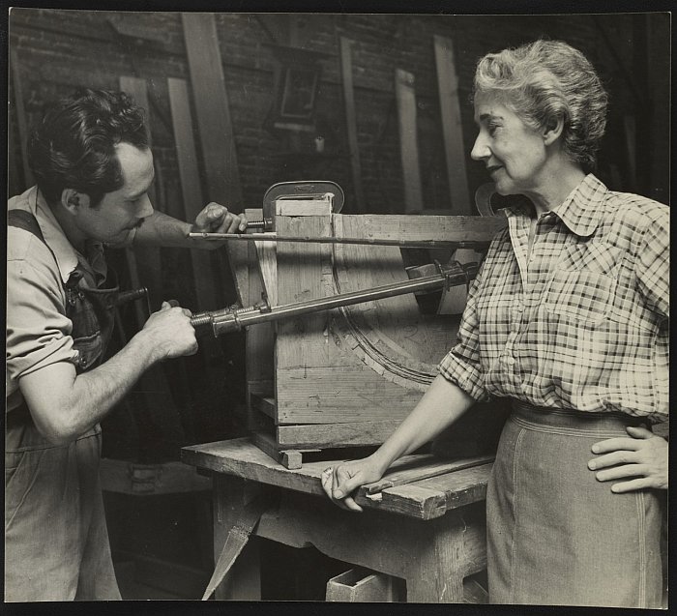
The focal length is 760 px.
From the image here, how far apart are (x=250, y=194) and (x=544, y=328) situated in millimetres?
809

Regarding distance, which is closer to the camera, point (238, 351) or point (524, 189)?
point (524, 189)

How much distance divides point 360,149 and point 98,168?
0.68 m

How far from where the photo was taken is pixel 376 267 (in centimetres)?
191

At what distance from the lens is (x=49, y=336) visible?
1763mm

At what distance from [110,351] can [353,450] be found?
649mm

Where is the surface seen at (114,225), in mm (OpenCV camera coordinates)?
(-561, -206, 1915)

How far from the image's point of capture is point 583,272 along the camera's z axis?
157cm

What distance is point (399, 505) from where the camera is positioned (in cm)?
161

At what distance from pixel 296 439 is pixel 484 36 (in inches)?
42.7

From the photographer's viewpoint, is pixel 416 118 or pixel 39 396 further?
pixel 416 118

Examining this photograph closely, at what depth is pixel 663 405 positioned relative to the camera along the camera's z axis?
159cm

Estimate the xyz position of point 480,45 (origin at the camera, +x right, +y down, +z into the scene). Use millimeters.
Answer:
(348, -644, 1879)

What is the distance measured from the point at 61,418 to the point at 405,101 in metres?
1.19

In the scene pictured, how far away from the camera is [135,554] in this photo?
6.31 feet

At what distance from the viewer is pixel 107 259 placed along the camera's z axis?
6.32ft

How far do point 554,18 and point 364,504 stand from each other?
1242mm

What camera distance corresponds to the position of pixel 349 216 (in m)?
1.90

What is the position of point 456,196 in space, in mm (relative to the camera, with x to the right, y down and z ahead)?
(312, -296, 2031)

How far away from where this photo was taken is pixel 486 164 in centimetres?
170
